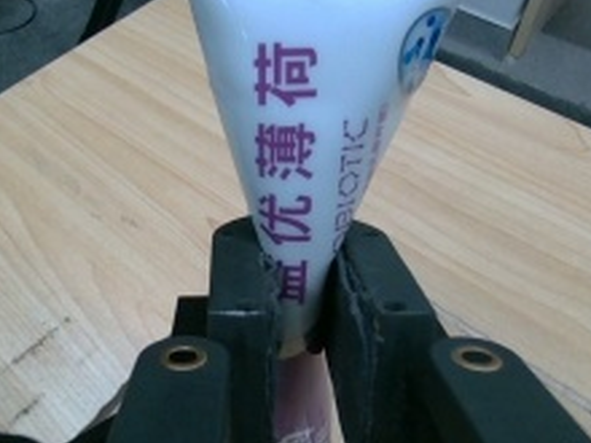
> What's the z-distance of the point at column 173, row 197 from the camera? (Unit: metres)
0.296 metres
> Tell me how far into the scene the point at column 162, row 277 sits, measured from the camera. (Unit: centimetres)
26.6 centimetres
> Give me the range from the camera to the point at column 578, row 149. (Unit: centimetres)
33.4 centimetres
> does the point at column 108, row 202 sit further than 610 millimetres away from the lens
No
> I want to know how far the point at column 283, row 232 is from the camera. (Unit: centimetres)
8.4 centimetres
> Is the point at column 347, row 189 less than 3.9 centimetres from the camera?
No
